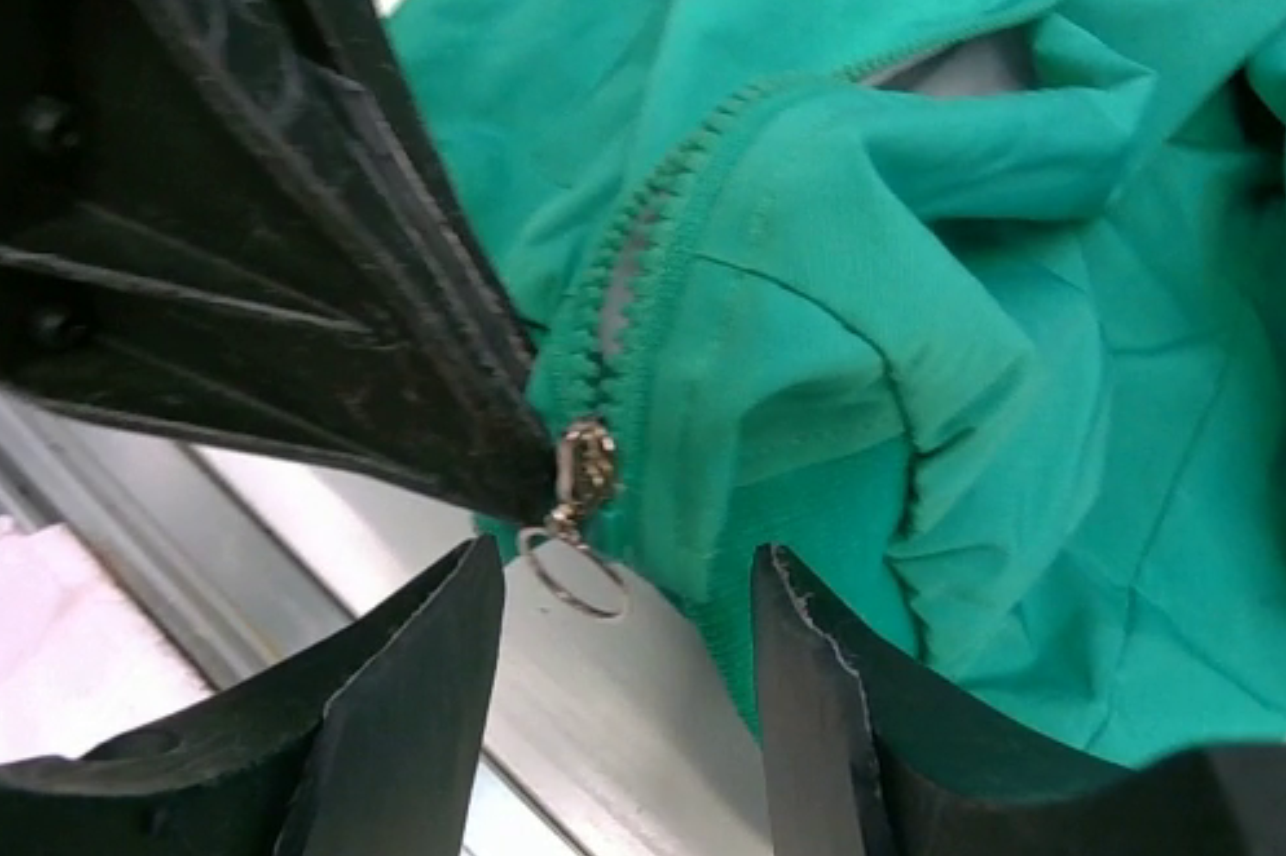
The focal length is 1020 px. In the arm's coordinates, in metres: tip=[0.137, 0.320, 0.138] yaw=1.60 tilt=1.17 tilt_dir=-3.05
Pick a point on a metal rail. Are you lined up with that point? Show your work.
Metal rail: at (234, 572)
Where the gripper would land if lowered vertically: (622, 569)
Error right in the image ≈ -0.134 m
Error up in the image ≈ 0.021 m
Image right, in the arm's axes = (cos(yaw), sin(yaw)) = (cos(1.60), sin(1.60)) = (-0.029, 1.000)
Image up, in the arm's axes = (-sin(yaw), cos(yaw)) = (-1.000, -0.029)
Move = error right × image right + error up × image up = -0.134 × (-0.029, 1.000) + 0.021 × (-1.000, -0.029) = (-0.017, -0.135) m
Goal = tip + move = (0.137, 0.320) + (-0.017, -0.135) = (0.120, 0.185) m
Distance to move = √((-0.017)² + (-0.135)²) = 0.136 m
Lined up (within 0.02 m)? 0.136 ≥ 0.02, so no
